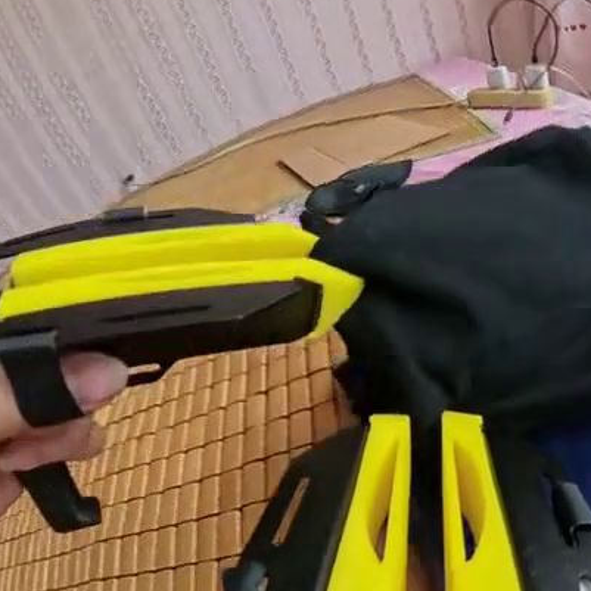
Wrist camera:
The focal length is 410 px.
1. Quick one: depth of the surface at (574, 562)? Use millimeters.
The depth is 50 millimeters.
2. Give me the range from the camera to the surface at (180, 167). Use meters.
1.350 meters from the camera.
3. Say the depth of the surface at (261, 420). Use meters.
I'd estimate 0.328 meters.
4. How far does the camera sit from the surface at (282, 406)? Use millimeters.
The camera is 329 millimeters from the surface at (282, 406).
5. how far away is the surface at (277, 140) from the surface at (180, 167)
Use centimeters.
About 44.6 centimeters.
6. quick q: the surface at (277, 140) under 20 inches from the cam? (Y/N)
N
